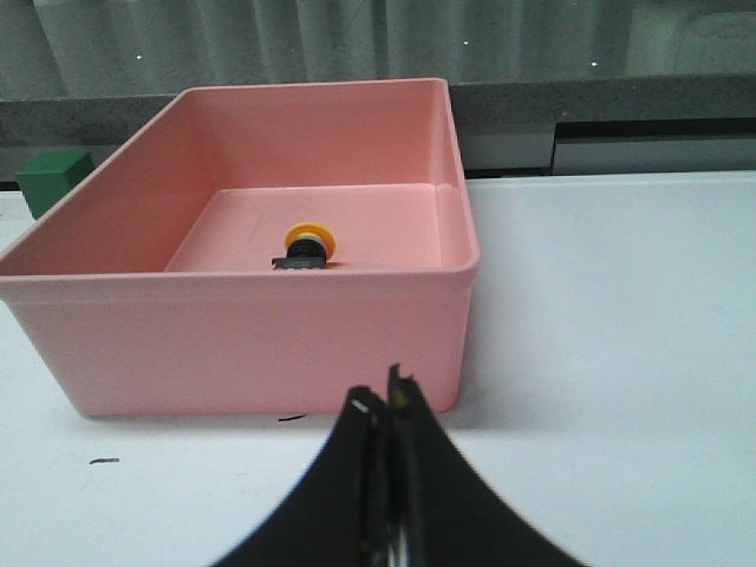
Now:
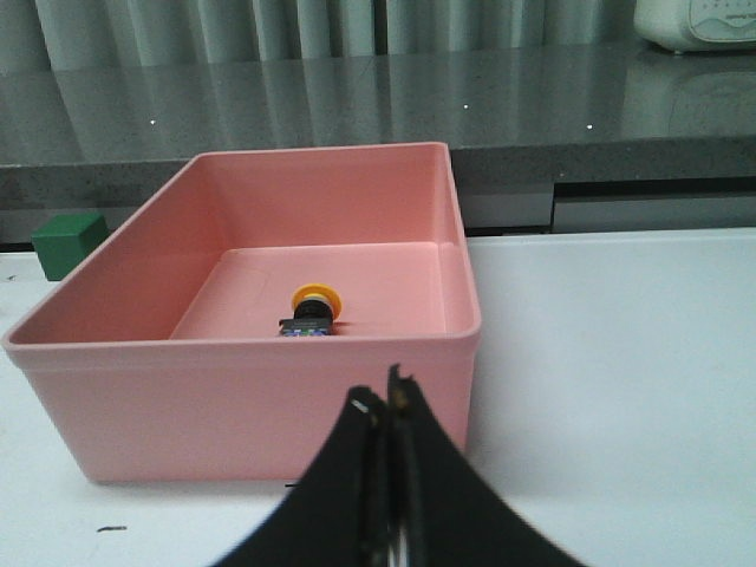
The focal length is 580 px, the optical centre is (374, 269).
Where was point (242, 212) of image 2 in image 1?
[233, 150]
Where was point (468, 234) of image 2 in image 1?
[467, 175]
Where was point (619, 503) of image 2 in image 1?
[612, 438]
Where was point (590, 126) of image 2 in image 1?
[594, 64]
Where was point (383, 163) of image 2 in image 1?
[379, 100]
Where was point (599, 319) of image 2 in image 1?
[597, 260]
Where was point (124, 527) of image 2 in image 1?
[117, 459]
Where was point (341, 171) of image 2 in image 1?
[336, 108]
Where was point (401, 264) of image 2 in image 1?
[396, 205]
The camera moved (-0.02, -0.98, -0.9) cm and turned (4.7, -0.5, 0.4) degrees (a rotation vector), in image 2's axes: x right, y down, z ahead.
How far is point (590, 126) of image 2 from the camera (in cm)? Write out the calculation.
In image 1: (594, 64)
Lens distortion: small
Without the rotation = (594, 64) rotated by (-4.7, 0.5, -0.4) degrees = (593, 114)
Parallax in y = 114 - 126 = -12 px
Pixels from centre = 114 - 269 = -155 px
Depth = (focal length * move down - pixels from centre * move ahead) / parallax = (580 * (-0.98) - (-155) * (-0.9)) / (-12) = (-568.4 - 139.5) / (-12) = -707.9 / (-12) = 59.0 cm
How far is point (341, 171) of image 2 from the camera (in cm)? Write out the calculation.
In image 1: (336, 108)
Lens distortion: small
Without the rotation = (336, 108) rotated by (-4.7, 0.5, -0.4) degrees = (341, 159)
Parallax in y = 159 - 171 = -12 px
Pixels from centre = 159 - 269 = -110 px
Depth = (focal length * move down - pixels from centre * move ahead) / parallax = (580 * (-0.98) - (-110) * (-0.9)) / (-12) = (-568.4 - 99) / (-12) = -667.4 / (-12) = 55.6 cm
